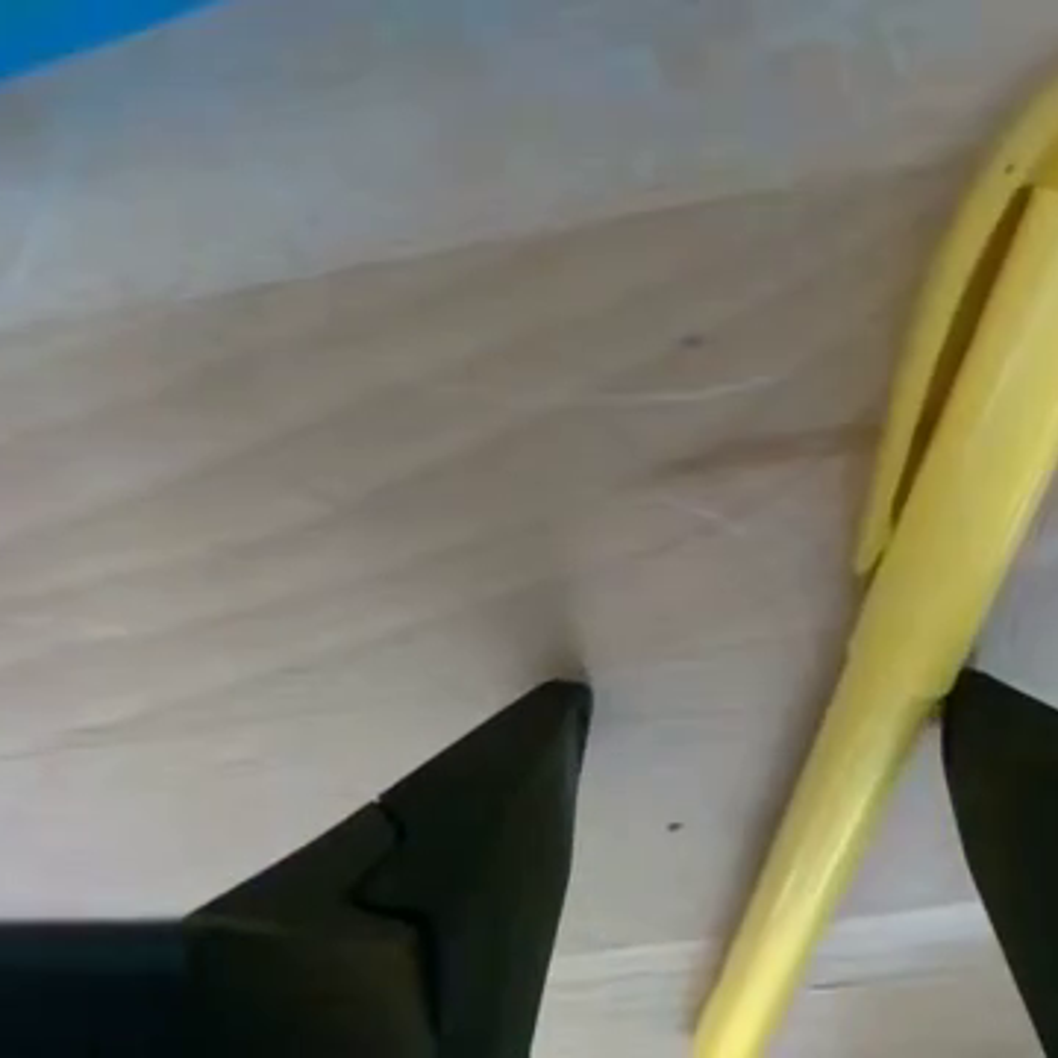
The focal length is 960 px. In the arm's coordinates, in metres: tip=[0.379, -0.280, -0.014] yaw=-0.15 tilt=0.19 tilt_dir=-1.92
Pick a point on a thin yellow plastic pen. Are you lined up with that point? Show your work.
Thin yellow plastic pen: at (947, 559)
Where the gripper would land: (747, 706)
Error right in the picture ≈ 0.018 m
Error up in the picture ≈ 0.024 m
Picture right, in the arm's axes = (cos(yaw), sin(yaw)) = (cos(-0.15), sin(-0.15)) = (0.989, -0.149)
Picture up, in the arm's axes = (-sin(yaw), cos(yaw)) = (0.149, 0.989)
Move = error right × picture right + error up × picture up = 0.018 × (0.989, -0.149) + 0.024 × (0.149, 0.989) = (0.021, 0.021) m
New position = tip + move = (0.379, -0.280) + (0.021, 0.021) = (0.400, -0.259) m
Length of the move = √(0.021² + 0.021²) = 0.030 m
Lined up (within 0.02 m)? 0.030 ≥ 0.02, so no
